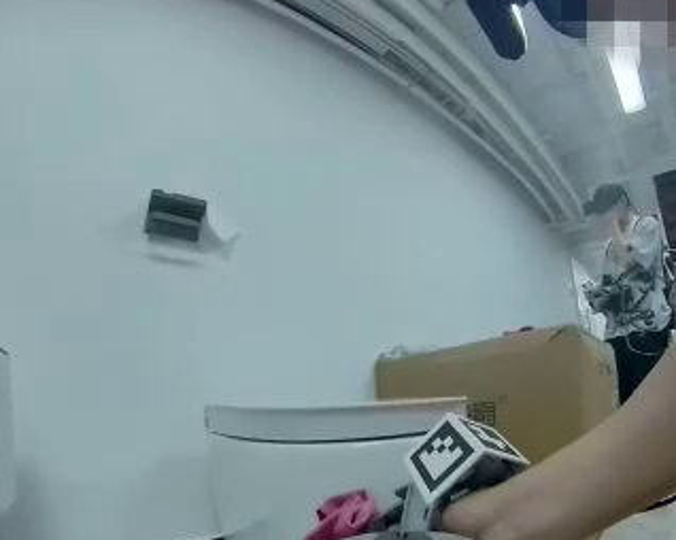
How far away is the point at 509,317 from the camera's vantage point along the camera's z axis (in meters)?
2.038

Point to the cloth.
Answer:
(343,517)

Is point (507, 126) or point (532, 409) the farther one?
point (507, 126)

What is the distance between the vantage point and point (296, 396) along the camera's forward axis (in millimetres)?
1054

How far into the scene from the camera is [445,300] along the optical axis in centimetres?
165.9

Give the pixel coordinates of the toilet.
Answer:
(302,460)

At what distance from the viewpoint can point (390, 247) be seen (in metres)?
1.519

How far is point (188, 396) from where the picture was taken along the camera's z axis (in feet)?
2.853

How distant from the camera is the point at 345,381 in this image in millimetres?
1177

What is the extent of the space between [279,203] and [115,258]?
1.914ft

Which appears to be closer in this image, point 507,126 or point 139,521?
point 139,521

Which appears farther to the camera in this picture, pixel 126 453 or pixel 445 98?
pixel 445 98

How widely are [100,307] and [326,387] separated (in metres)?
0.764

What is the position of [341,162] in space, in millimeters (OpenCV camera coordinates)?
(8, -479, 1486)

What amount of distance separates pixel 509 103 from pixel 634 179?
1.753 m

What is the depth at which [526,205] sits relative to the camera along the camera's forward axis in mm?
2711

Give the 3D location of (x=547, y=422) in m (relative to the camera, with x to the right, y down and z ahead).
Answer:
(0.528, 0.360, 0.636)

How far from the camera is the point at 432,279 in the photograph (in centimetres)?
164.3

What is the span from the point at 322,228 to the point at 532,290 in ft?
6.468
